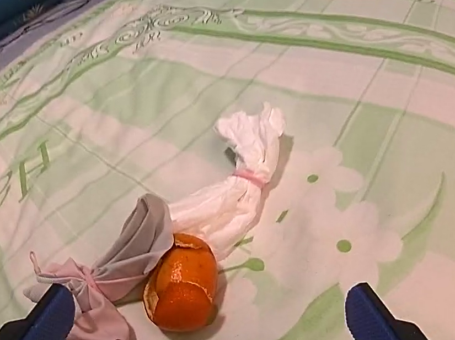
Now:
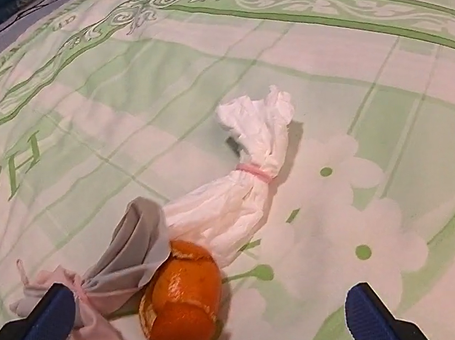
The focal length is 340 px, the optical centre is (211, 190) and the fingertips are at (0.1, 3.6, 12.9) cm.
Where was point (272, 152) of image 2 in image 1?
[264, 161]
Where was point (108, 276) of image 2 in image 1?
[117, 264]
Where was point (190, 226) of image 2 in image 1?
[191, 222]
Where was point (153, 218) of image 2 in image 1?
[159, 212]
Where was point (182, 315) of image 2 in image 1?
[183, 294]
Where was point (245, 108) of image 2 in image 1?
[242, 122]
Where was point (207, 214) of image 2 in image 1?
[205, 212]
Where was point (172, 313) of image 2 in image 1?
[174, 293]
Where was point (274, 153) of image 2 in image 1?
[267, 162]
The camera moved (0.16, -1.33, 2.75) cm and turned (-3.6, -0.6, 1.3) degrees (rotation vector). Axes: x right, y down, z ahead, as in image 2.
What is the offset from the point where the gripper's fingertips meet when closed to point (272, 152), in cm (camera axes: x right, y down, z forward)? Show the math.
Match in image 1: (264, 161)
Lens distortion: small
With the camera's turn undone = (264, 161) rotated by (3.6, 0.6, -1.3) degrees = (267, 138)
Parallax in y = 138 − 152 = -14 px
Pixels from centre = 138 − 190 = -52 px
Depth = (focal length × move down − pixels from centre × move ahead) ÷ parallax = (340 × (-1.33) − (-52) × 2.75) ÷ (-14) = (-452.2 − (-143)) ÷ (-14) = -309.2 ÷ (-14) = 22.1 cm
Right of the camera = (x − centre x) × depth ÷ focal length = (272 − 211) × 22.1 ÷ 340 = 4.0 cm
Down from the camera = (y − centre y) × depth ÷ focal length = (152 − 190) × 22.1 ÷ 340 = -2.5 cm
Offset = (right, down, depth) − fingertips = (4.0, -2.5, 22.1) − (0.1, 3.6, 12.9) = (3.9, -6.1, 9.2) cm
Is that point where the fingertips would close? no
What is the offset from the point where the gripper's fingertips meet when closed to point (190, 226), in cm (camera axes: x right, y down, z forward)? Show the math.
Match in image 1: (191, 222)
Lens distortion: small
With the camera's turn undone = (191, 222) rotated by (3.6, 0.6, -1.3) degrees = (195, 201)
Parallax in y = 201 − 226 = -25 px
Pixels from centre = 201 − 190 = 11 px
Depth = (focal length × move down − pixels from centre × move ahead) ÷ parallax = (340 × (-1.33) − 11 × 2.75) ÷ (-25) = (-452.2 − 30.25) ÷ (-25) = -482.45 ÷ (-25) = 19.3 cm
Right of the camera = (x − centre x) × depth ÷ focal length = (190 − 211) × 19.3 ÷ 340 = -1.2 cm
Down from the camera = (y − centre y) × depth ÷ focal length = (226 − 190) × 19.3 ÷ 340 = 2.0 cm
Offset = (right, down, depth) − fingertips = (-1.2, 2.0, 19.3) − (0.1, 3.6, 12.9) = (-1.3, -1.6, 6.4) cm
Is that point where the fingertips would close? no
